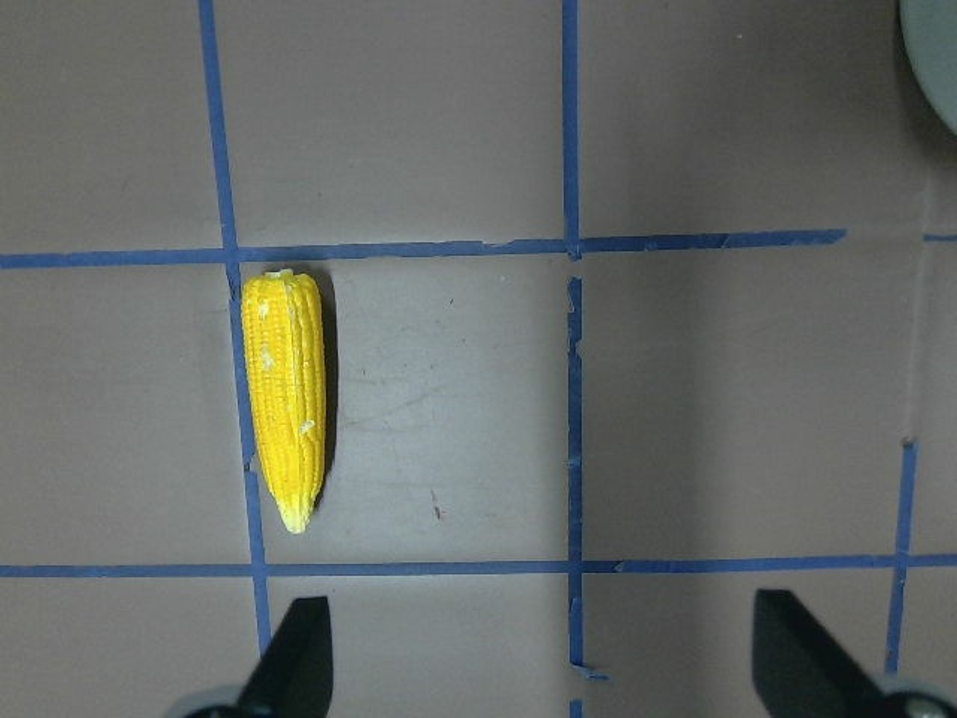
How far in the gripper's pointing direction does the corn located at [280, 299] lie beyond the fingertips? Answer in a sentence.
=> Looking down the gripper's axis, the fingertips are behind the corn located at [280, 299] by 11.5 in.
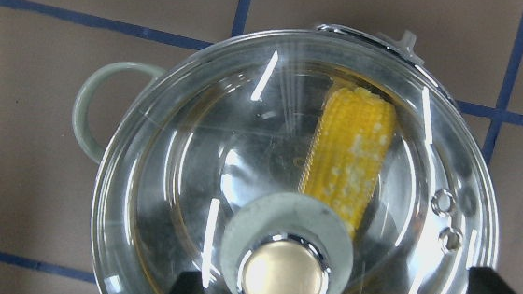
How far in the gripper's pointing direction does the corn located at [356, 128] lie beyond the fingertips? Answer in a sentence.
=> Looking down the gripper's axis, the fingertips are behind the corn located at [356, 128] by 5.3 in.
